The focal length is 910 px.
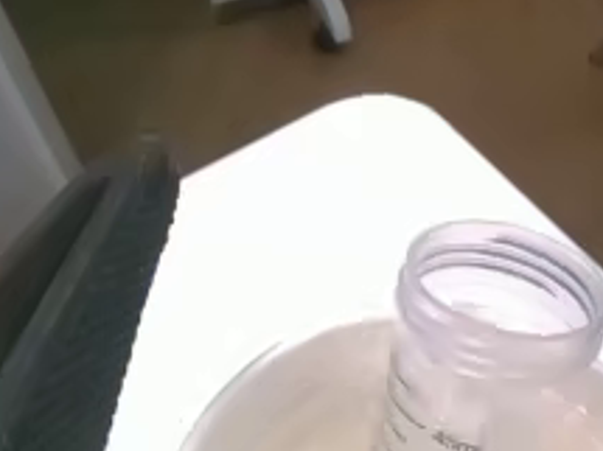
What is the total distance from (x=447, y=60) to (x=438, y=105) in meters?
0.095

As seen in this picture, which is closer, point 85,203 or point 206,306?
point 85,203

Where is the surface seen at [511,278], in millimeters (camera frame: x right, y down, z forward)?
(35, 9, 146)

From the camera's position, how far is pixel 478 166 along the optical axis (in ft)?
0.931

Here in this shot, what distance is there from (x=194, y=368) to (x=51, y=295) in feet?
0.512

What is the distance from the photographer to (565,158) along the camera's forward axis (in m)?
1.186

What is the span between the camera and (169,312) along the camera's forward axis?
10.33 inches

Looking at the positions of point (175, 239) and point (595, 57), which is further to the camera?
point (595, 57)

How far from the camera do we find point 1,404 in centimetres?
8.5

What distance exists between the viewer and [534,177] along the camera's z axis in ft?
3.844

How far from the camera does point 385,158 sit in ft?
0.951

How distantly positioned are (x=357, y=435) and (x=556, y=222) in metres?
1.035

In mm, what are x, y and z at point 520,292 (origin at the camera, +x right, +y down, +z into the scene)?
(36, 11, 144)

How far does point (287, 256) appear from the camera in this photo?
0.270 m

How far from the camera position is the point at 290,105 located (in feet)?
4.307

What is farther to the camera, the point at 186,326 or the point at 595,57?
the point at 595,57

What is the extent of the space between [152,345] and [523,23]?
1.213 m

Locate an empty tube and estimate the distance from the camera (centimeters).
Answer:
(458, 443), 13.5 centimeters
